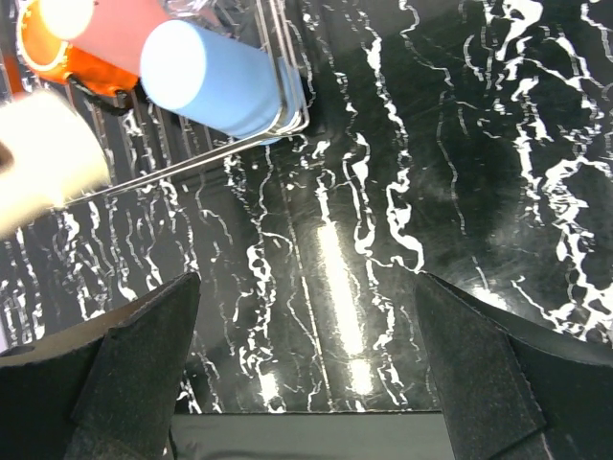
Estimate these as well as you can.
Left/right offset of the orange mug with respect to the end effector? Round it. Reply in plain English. For the fingers to line up with the orange mug, the hand should shift 25cm to the left.
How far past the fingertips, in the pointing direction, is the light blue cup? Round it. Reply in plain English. Moving straight along its axis, the tool tip reaches the level of the light blue cup after 17cm.
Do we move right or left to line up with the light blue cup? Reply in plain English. To center on the light blue cup, the arm must translate left.
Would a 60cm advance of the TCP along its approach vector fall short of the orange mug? no
